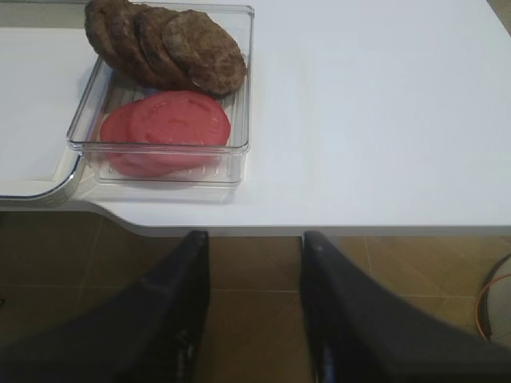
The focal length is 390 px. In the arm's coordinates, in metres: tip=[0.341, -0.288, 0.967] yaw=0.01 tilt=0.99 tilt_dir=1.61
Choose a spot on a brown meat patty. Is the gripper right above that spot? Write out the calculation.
Brown meat patty: at (121, 27)
Where the gripper would land: (266, 359)
Gap right in the picture: about -0.117 m
Gap up in the picture: about 0.246 m
Picture right, in the arm's axes = (cos(yaw), sin(yaw)) = (cos(0.01), sin(0.01)) = (1.000, 0.010)
Picture up, in the arm's axes = (-sin(yaw), cos(yaw)) = (-0.010, 1.000)
Move = gap right * picture right + gap up * picture up = -0.117 * (1.000, 0.010) + 0.246 * (-0.010, 1.000) = (-0.119, 0.245) m
Goal = tip + move = (0.341, -0.288) + (-0.119, 0.245) = (0.222, -0.043) m
Length of the move = sqrt((-0.119)^2 + 0.245^2) = 0.272 m
Lined up (within 0.02 m)? 0.272 >= 0.02, so no
